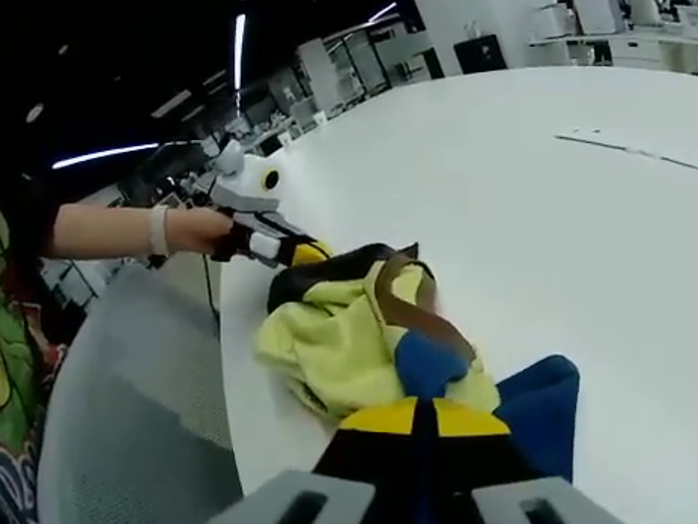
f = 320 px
Question: distance camera point (315, 447)
A: 15 cm
B: 31 cm
C: 22 cm
Answer: C

Question: Would point (650, 446) be more than 3.6 cm from the camera in this shot?
A: No
B: Yes
Answer: B

Question: Say which is nearer to the lens: point (510, 136) or point (653, 256).
A: point (510, 136)
B: point (653, 256)
Answer: B

Question: Give an estimate of the distance between point (628, 101) and point (650, 446).
A: 60 cm
B: 29 cm
Answer: A

Question: Report the depth difference of point (399, 59) with respect to point (628, 101).
A: 867 cm
B: 425 cm
C: 208 cm
Answer: B

